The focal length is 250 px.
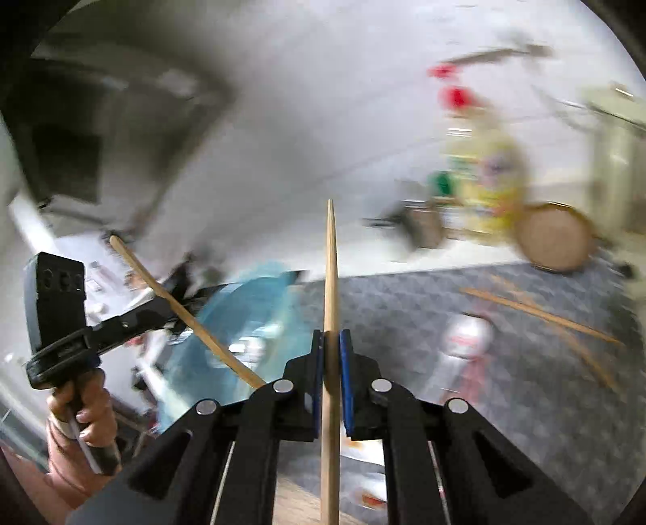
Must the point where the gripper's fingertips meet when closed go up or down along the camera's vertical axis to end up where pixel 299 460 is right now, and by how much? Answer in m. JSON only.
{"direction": "down", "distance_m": 0.210}

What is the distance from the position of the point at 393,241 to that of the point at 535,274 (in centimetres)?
23.6

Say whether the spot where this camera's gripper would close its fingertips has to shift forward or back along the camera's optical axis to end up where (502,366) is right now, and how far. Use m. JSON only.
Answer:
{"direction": "forward", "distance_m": 0.083}

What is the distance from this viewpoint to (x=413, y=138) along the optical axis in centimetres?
34.2

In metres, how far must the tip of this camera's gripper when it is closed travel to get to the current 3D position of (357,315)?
0.271

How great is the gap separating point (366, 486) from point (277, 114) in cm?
58.1

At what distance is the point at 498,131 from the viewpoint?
8.60 inches

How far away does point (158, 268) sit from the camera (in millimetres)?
1338

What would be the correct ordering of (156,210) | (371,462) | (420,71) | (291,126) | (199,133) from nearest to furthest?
(371,462) → (420,71) → (291,126) → (199,133) → (156,210)

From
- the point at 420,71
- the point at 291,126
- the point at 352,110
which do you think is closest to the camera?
the point at 420,71

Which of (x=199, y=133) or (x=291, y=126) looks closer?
(x=291, y=126)

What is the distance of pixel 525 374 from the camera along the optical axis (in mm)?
187

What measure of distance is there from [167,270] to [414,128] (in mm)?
1500

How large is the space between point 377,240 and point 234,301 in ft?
1.065

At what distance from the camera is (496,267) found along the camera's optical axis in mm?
296

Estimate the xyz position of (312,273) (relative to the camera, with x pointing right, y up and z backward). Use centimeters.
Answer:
(-3.7, 0.4, -55.7)

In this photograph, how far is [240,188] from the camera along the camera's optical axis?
57.2 centimetres

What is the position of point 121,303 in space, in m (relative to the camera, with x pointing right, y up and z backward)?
(-1.386, -0.192, -1.218)

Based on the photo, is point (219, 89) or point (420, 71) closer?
point (420, 71)

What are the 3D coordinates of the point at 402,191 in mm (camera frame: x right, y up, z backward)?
(118, 134, -369)

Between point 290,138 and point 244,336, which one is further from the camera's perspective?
point 244,336

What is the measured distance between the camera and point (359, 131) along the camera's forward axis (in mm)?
369

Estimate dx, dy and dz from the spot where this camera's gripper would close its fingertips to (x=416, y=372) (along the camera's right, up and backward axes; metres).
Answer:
(0.105, -0.082, -0.145)

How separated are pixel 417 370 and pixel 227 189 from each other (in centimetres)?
60.0

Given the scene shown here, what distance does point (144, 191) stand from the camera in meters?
0.647

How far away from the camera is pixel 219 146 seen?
1.590 ft

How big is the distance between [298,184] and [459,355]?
0.441 m
